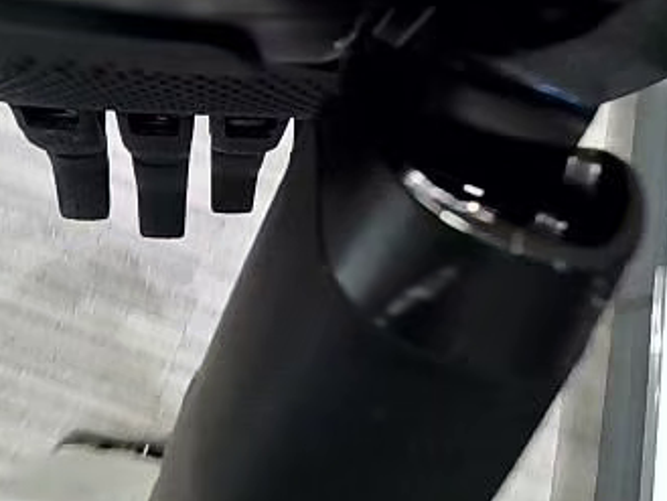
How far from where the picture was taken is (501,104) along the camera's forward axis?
0.074 metres

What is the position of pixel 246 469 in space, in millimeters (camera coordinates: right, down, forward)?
(-13, 32, 90)

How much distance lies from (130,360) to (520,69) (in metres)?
0.583

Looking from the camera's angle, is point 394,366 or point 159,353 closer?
point 394,366

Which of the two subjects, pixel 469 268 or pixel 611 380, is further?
pixel 611 380

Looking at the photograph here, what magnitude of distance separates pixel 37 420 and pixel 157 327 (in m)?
0.141

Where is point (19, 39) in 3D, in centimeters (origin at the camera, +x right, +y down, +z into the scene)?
(-3.4, -2.3, 6.2)

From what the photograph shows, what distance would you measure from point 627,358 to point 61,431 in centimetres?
58.4

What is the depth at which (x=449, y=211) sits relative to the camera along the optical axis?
0.224 ft

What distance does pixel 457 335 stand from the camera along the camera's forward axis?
72 millimetres

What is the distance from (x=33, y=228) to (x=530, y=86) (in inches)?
23.87

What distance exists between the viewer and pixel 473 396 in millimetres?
75

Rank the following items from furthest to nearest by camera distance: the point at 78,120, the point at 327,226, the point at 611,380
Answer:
the point at 611,380
the point at 78,120
the point at 327,226

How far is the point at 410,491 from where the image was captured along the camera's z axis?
8.3 centimetres

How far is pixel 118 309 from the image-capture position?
0.600m

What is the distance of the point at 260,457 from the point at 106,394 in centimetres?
54.7

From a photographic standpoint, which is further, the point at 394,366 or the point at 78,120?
the point at 78,120

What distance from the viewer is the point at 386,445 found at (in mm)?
80

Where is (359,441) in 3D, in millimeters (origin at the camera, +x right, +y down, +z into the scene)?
(3, 24, 81)

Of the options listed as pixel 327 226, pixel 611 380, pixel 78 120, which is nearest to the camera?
pixel 327 226

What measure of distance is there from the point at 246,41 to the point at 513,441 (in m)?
0.057

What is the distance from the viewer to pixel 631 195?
7.8cm

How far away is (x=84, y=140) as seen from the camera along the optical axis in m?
0.124
